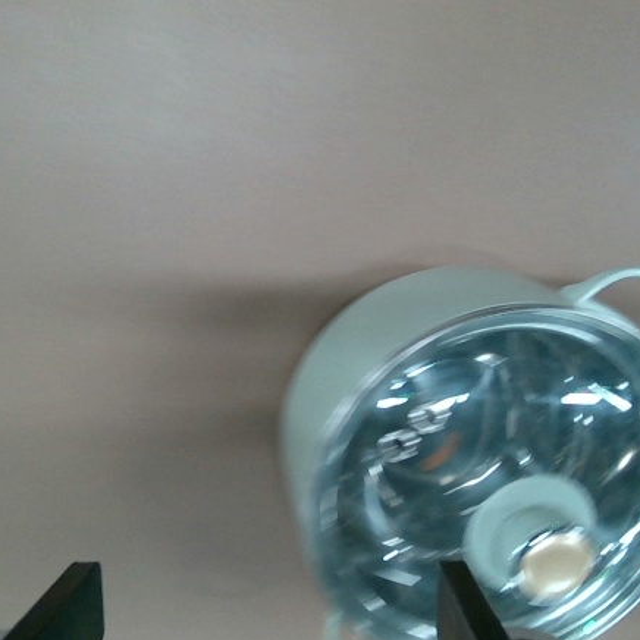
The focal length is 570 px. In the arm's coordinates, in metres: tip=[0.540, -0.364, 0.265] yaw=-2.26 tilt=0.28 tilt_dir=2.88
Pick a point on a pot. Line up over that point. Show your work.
Pot: at (347, 398)
Where the gripper would land: (247, 322)
Gap right in the picture ≈ 0.048 m
Gap up in the picture ≈ -0.007 m
Picture right, in the arm's axes = (cos(yaw), sin(yaw)) = (cos(-2.26), sin(-2.26)) = (-0.636, -0.772)
Picture up, in the arm's axes = (-sin(yaw), cos(yaw)) = (0.772, -0.636)
Move = gap right * picture right + gap up * picture up = 0.048 * (-0.636, -0.772) + (-0.007) * (0.772, -0.636) = (-0.036, -0.033) m
Target = tip + move = (0.540, -0.364) + (-0.036, -0.033) = (0.504, -0.397) m
Length of the move = sqrt((-0.036)^2 + (-0.033)^2) = 0.049 m
Lined up already (within 0.02 m)? 0.049 >= 0.02, so no
